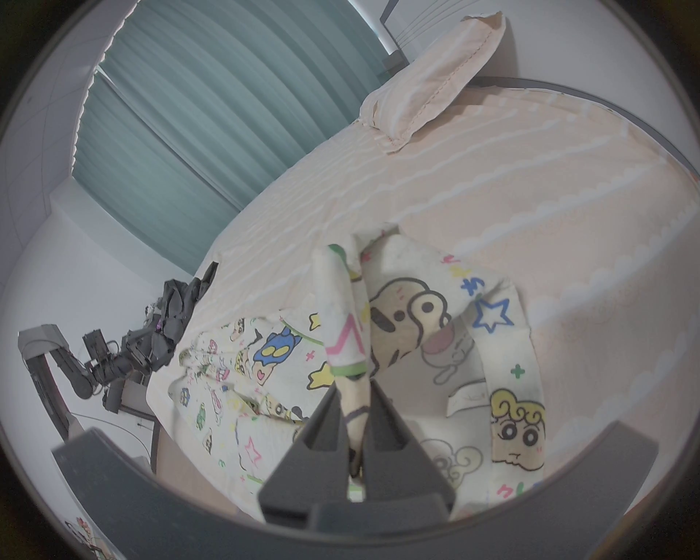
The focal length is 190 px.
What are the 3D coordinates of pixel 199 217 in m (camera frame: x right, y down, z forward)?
(-1.564, -0.661, 1.587)

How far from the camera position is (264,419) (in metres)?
0.118

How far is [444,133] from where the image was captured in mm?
268

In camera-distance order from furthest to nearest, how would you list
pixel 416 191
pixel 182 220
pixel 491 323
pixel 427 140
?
pixel 182 220
pixel 427 140
pixel 416 191
pixel 491 323

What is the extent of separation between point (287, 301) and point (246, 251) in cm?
37.1

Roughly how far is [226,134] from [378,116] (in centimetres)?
146.0

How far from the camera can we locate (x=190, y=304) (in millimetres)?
602

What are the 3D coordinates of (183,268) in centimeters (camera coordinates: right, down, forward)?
(-234.1, -17.8, 210.6)

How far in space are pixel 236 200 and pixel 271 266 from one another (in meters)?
1.677

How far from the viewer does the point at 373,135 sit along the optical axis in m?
0.443

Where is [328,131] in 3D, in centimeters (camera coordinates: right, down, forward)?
(-15.9, -112.0, 118.2)

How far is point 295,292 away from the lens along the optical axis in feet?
0.807

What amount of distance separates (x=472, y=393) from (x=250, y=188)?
190.0cm

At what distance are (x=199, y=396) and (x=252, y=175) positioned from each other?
5.524 feet

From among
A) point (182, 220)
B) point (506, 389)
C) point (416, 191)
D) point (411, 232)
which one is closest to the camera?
point (506, 389)

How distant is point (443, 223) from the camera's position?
0.559ft

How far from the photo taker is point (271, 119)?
3.471ft

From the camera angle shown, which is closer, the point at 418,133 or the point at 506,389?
the point at 506,389

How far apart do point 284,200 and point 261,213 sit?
18.1 cm

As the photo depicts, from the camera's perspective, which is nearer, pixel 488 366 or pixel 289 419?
pixel 488 366

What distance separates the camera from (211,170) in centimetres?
127.5

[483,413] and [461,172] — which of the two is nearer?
[483,413]

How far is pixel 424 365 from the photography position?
0.115 metres
